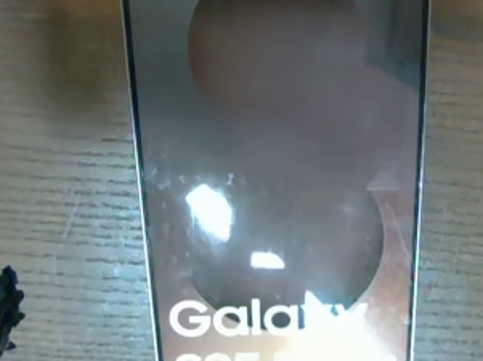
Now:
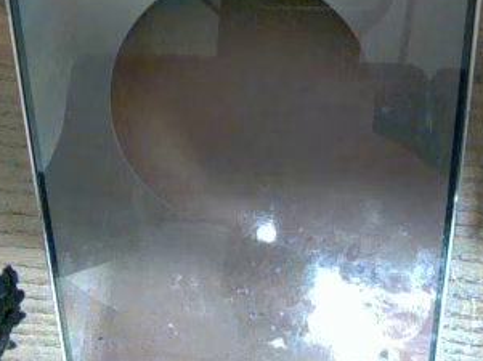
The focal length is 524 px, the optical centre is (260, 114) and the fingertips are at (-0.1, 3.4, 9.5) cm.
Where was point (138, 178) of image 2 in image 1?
[203, 104]
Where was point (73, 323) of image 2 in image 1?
[152, 217]
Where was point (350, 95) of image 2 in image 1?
[350, 38]
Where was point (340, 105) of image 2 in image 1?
[343, 44]
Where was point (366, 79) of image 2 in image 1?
[359, 27]
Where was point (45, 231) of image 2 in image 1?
[135, 147]
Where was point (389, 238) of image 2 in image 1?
[381, 138]
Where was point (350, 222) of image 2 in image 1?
[351, 131]
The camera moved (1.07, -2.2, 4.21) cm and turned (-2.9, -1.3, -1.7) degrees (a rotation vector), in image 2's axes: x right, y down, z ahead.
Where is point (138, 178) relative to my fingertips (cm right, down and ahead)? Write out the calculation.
In image 1: (203, 104)
Lens distortion: small
With the camera's turn undone = (203, 104) rotated by (2.9, 1.3, 1.7) degrees = (216, 76)
Shift in y = 76 - 178 = -102 px
Pixels from centre = 76 - 114 = -38 px
Depth = (focal length · move down - pixels from centre · move ahead) / shift = (524 · (-2.2) - (-38) · 4.21) / (-102) = (-1152.8 - (-159.98)) / (-102) = -992.82 / (-102) = 9.7 cm
Right of the camera = (x - centre x) · depth / focal length = (138 - 260) · 9.7 / 524 = -2.3 cm
Down from the camera = (y - centre y) · depth / focal length = (178 - 114) · 9.7 / 524 = 1.2 cm
Offset = (right, down, depth) - fingertips = (-2.3, 1.2, 9.7) - (-0.1, 3.4, 9.5) = (-2.2, -2.2, 0.2) cm
Between the fingers? no
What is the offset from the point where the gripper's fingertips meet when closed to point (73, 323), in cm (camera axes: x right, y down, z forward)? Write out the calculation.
In image 1: (152, 217)
Lens distortion: small
With the camera's turn undone = (152, 217) rotated by (2.9, 1.3, 1.7) degrees = (163, 186)
Shift in y = 186 - 323 = -137 px
Pixels from centre = 186 - 114 = 72 px
Depth = (focal length · move down - pixels from centre · move ahead) / shift = (524 · (-2.2) - 72 · 4.21) / (-137) = (-1152.8 - 303.12) / (-137) = -1455.92 / (-137) = 10.6 cm
Right of the camera = (x - centre x) · depth / focal length = (73 - 260) · 10.6 / 524 = -3.8 cm
Down from the camera = (y - centre y) · depth / focal length = (323 - 114) · 10.6 / 524 = 4.2 cm
Offset = (right, down, depth) - fingertips = (-3.8, 4.2, 10.6) - (-0.1, 3.4, 9.5) = (-3.7, 0.8, 1.1) cm
Between the fingers? maybe
